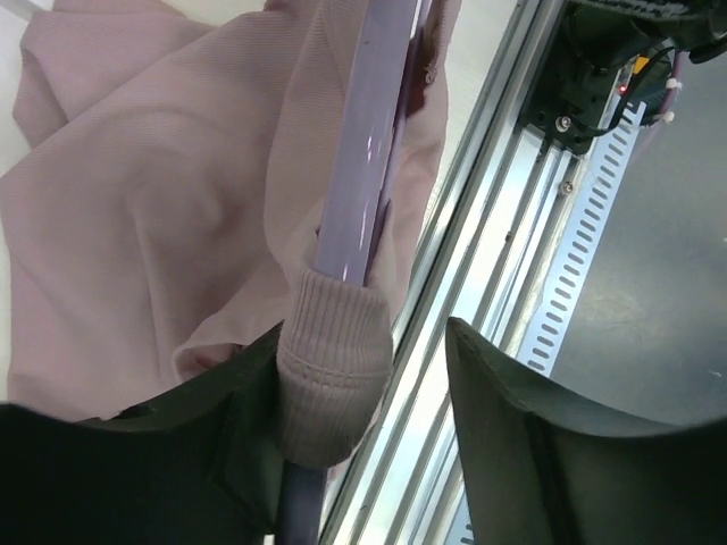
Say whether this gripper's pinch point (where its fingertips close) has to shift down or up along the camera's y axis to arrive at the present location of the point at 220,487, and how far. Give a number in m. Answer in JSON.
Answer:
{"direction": "down", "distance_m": 0.018}

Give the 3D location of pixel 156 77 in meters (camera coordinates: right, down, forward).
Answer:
(-0.122, -0.112, 0.251)

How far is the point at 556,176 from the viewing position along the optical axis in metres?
0.380

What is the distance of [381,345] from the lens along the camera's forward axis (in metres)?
0.103

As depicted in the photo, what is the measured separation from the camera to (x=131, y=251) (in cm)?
26.8

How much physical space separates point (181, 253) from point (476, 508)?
8.93 inches

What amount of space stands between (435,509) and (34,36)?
40.9cm

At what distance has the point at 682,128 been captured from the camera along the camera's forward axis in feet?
1.389

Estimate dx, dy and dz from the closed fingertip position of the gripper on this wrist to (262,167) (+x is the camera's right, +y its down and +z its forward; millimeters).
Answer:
(-70, -88, 139)

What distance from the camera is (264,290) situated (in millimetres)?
273

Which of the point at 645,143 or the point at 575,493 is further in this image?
the point at 645,143

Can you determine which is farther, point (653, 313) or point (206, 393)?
point (653, 313)

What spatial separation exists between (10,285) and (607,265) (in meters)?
0.452

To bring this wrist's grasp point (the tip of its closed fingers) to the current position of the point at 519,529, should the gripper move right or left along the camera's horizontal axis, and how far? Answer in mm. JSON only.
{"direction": "right", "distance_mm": 25}

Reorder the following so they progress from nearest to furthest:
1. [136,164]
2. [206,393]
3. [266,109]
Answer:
[206,393] → [136,164] → [266,109]

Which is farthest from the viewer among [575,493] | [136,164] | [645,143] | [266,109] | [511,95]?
[645,143]

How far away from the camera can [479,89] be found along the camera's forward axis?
35.9 centimetres

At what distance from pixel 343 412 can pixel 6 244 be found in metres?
0.273

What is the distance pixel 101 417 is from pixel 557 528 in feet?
0.941

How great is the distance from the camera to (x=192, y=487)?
65 mm

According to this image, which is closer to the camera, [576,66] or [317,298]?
[317,298]

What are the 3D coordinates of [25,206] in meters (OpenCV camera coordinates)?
(-0.191, -0.037, 0.244)

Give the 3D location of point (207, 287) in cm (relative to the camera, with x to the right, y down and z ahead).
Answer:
(-10.2, 0.9, 27.8)

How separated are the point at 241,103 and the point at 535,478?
27.1 cm

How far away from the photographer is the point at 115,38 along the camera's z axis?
0.246 meters

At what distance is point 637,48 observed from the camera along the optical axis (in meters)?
0.340

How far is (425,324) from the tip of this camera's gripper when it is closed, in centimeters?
20.4
